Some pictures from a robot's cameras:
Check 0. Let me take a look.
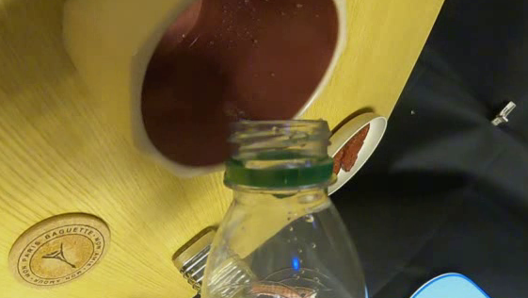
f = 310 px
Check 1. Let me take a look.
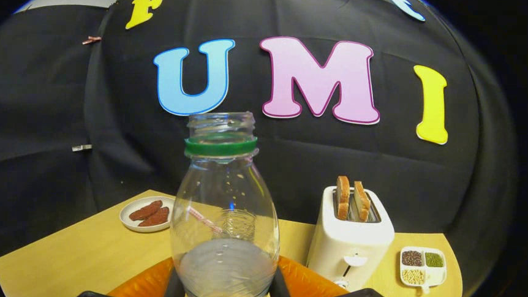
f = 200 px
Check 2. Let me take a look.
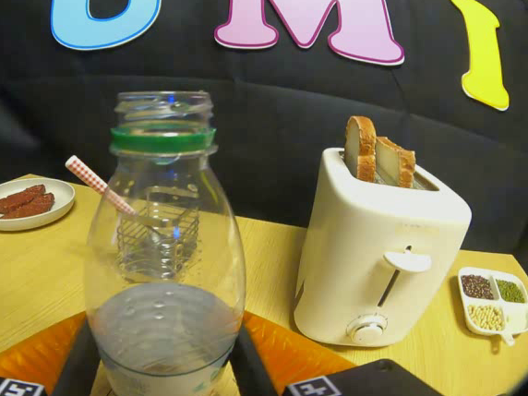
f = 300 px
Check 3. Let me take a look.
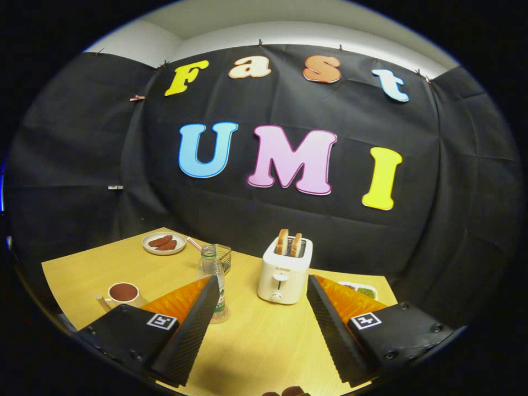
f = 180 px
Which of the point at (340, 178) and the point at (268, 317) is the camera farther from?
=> the point at (340, 178)
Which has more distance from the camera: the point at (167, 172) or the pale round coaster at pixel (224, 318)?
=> the point at (167, 172)
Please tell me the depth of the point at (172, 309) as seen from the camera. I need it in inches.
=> about 3.1 in
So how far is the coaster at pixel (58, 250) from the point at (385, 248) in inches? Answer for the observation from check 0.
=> about 24.8 in
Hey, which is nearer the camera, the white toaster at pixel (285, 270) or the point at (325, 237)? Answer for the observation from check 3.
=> the white toaster at pixel (285, 270)
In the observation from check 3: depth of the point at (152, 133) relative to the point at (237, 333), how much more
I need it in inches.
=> about 23.3 in
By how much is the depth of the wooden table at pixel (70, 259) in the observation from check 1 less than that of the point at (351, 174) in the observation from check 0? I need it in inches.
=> 16.2 in
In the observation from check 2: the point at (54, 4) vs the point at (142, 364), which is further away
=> the point at (54, 4)
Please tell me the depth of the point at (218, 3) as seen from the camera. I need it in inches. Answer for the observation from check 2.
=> about 17.3 in
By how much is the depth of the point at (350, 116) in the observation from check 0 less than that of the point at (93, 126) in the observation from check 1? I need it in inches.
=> 9.2 in
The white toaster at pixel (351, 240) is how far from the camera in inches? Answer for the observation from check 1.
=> about 9.2 in
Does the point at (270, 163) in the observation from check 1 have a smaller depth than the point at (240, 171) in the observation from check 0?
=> no
